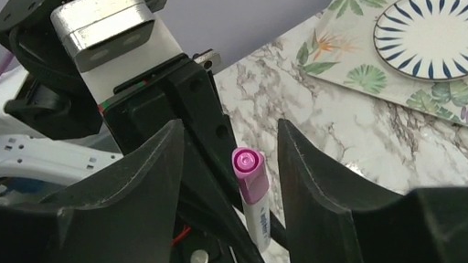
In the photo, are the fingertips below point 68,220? No
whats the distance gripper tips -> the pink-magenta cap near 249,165 Approx. 2.2 centimeters
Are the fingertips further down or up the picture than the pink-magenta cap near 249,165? Up
